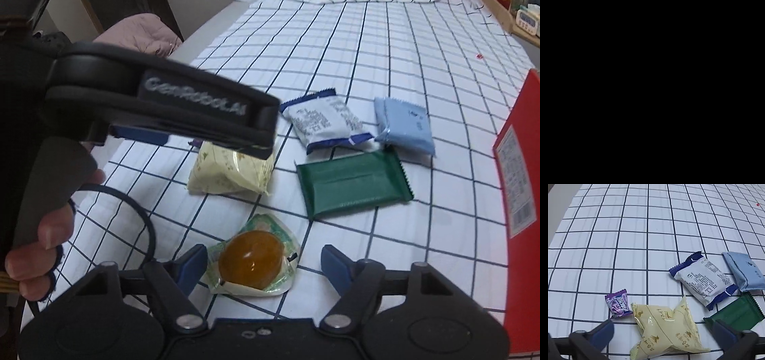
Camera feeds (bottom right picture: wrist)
Could you estimate how far the small purple candy at pixel (618, 303) is from the camera?

19.8 cm.

the depth at the white-and-navy packet at pixel (702, 281)?

22.1 cm.

What's the as-the-crow-flies distance from the dark green packet at pixel (735, 314) to point (681, 198)?

27.5 cm.

I need the actual distance from the pale yellow packet at pixel (665, 329) to the checked tablecloth at pixel (642, 221), not the on-screen one.

20.8 cm.

depth from camera for the dark green packet at pixel (735, 314)

20.6 cm.

Compute the depth difference, the checked tablecloth at pixel (642, 221) minus the light blue packet at pixel (744, 272).

6.2 cm.

Is it the case that the pale yellow packet at pixel (665, 329) is closer to the camera than point (663, 236)?

Yes.

